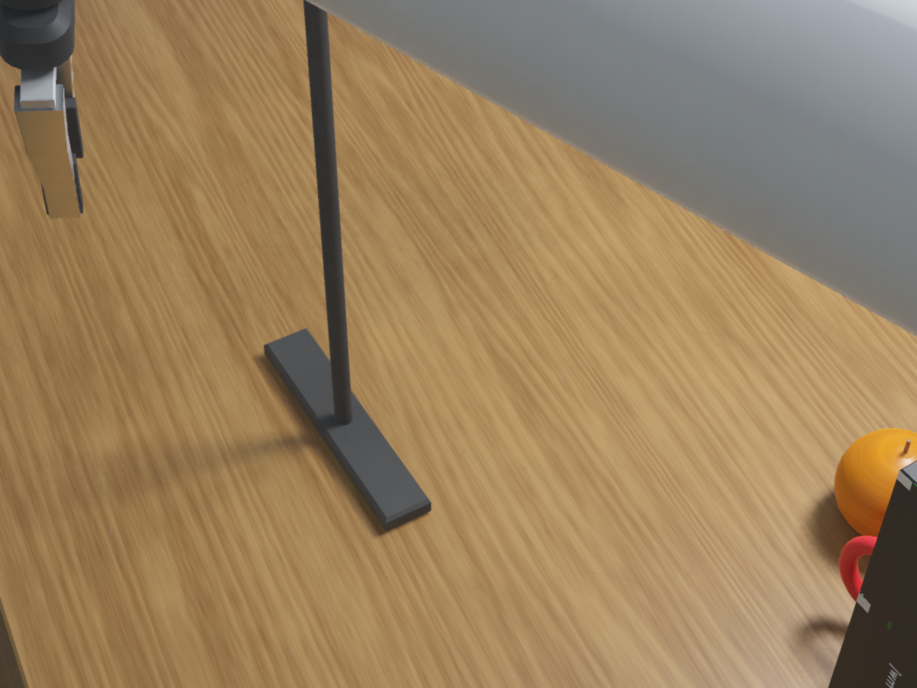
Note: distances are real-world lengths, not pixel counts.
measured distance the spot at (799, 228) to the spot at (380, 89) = 886 millimeters
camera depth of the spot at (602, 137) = 392 millimeters
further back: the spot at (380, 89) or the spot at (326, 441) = The spot at (380, 89)
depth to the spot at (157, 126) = 1183 millimeters
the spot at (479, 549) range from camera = 929 millimeters
